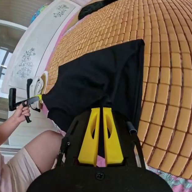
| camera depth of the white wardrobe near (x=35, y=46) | 87.1 cm |
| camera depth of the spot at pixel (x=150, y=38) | 16.9 cm |
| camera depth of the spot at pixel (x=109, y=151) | 5.8 cm |
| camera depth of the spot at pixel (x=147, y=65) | 16.0 cm |
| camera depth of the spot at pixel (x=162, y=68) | 13.5 cm |
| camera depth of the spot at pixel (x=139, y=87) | 15.4 cm |
